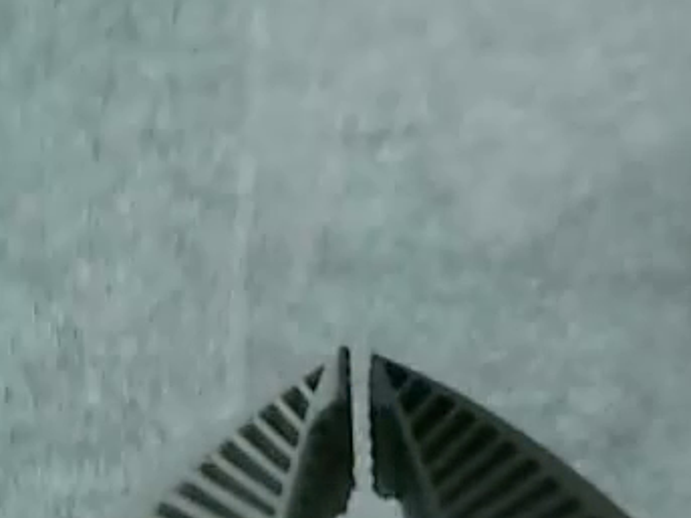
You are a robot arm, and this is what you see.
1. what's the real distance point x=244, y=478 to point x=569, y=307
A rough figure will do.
8 inches.
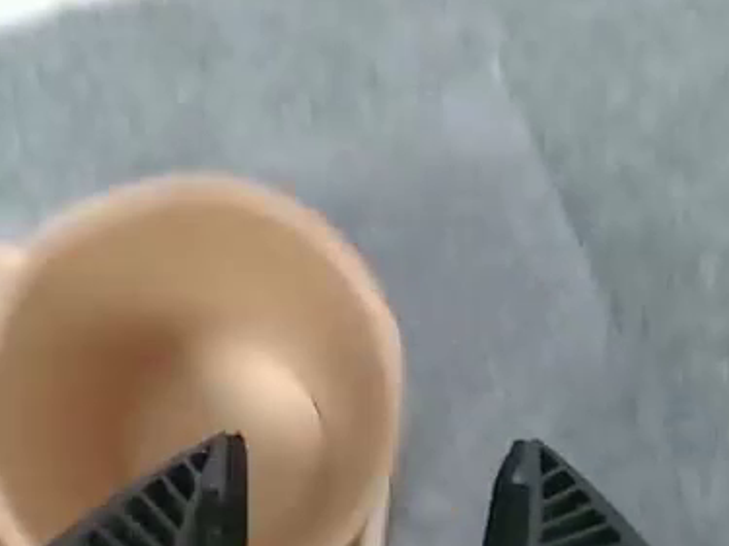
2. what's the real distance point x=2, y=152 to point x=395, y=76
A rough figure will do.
8 inches.
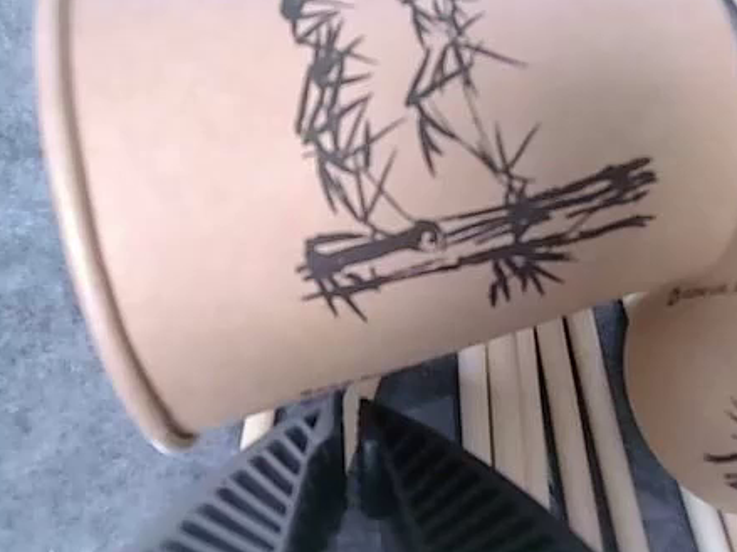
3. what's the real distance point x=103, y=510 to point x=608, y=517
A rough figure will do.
4 inches.
